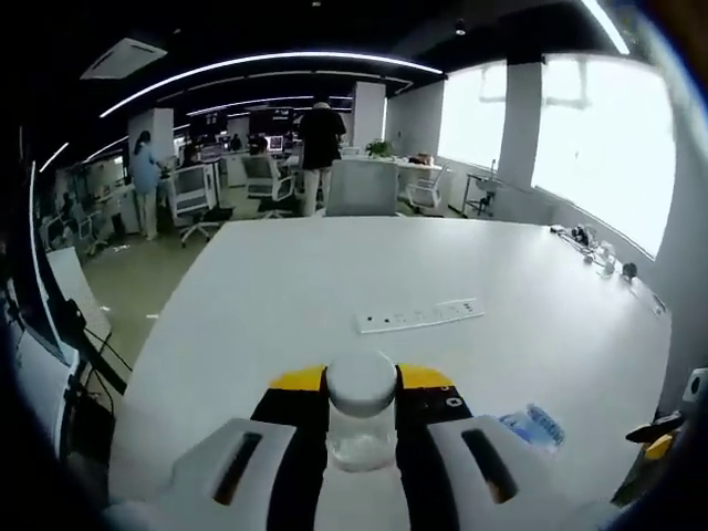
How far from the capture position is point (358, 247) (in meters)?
0.717

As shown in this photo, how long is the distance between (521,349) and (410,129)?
18.198ft

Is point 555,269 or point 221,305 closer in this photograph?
point 221,305

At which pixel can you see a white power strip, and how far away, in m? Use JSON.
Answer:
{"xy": [419, 316], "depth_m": 0.460}

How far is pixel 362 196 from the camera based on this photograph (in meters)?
1.548

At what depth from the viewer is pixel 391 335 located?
1.361 feet

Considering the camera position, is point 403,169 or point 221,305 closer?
point 221,305

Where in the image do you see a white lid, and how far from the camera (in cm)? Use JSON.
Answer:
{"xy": [360, 410], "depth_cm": 8.9}

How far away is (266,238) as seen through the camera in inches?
28.93

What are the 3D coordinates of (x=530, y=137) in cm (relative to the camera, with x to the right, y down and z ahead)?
(197.6, -147.2, 190.9)

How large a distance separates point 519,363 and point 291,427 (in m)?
0.454

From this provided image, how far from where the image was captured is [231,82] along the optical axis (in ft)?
11.349

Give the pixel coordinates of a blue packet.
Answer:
(533,424)

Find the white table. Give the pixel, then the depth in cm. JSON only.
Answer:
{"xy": [288, 288], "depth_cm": 51.5}

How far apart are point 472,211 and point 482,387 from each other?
3219 mm

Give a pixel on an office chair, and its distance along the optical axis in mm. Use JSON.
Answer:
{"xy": [362, 187], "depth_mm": 1531}

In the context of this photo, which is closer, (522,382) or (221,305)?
(522,382)

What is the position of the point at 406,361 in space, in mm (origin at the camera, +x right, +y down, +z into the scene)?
(75, 165, 364)

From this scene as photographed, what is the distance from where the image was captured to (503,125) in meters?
2.247

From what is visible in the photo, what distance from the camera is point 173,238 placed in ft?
7.891

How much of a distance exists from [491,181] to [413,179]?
1.213m

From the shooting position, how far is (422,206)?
266.1 cm
